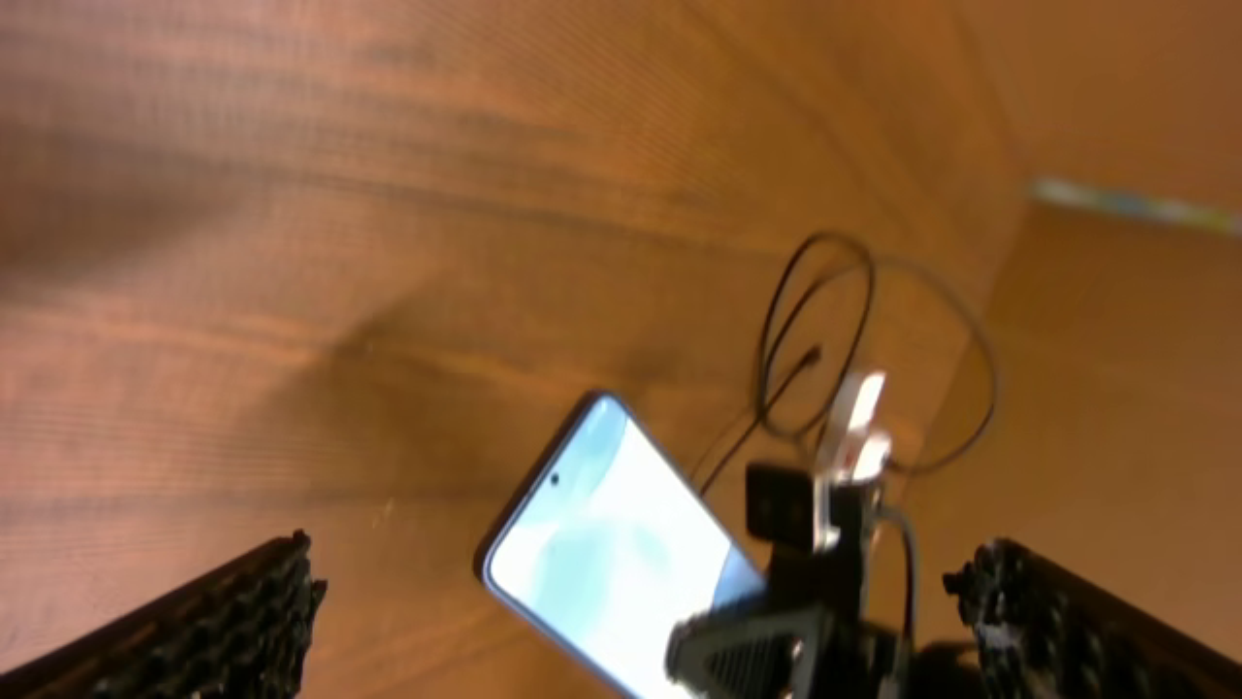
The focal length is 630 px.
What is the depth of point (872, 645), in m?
0.27
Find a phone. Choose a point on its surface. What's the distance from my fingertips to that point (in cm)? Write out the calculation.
Where the fingertips would meet: pixel (616, 574), depth ≈ 9.5 cm
Phone: pixel (610, 560), depth ≈ 21.7 cm
Forward = object depth − fingertip depth = 21.7 − 9.5 = 12.2 cm
Right of the fingertips ≈ -0.3 cm
Down from the fingertips ≈ 3.8 cm
Straight-line distance = √(forward² + right² + down²) = √(12.2² + (-0.3)² + 3.8²) = 12.8 cm
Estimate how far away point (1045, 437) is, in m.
0.90
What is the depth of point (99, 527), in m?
0.23
